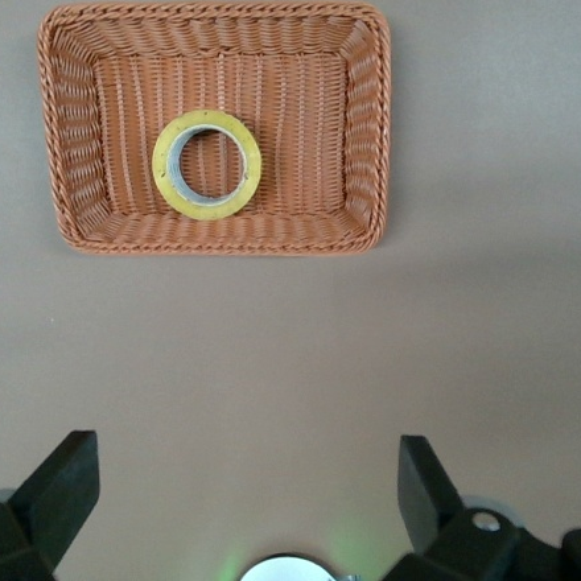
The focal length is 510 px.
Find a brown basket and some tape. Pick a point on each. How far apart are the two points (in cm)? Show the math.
Brown basket: pixel (296, 69), depth ~ 55.1 cm
Tape: pixel (202, 207), depth ~ 53.5 cm
Gap in the image plane ~ 18.1 cm
Depth gap = 55.1 - 53.5 = 1.6 cm
Distance = sqrt(gap in the image plane**2 + depth gap**2) = sqrt(18.1**2 + 1.6**2) = 18.2 cm
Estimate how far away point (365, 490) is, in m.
0.68
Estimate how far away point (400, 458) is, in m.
0.14
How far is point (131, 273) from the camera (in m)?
0.61
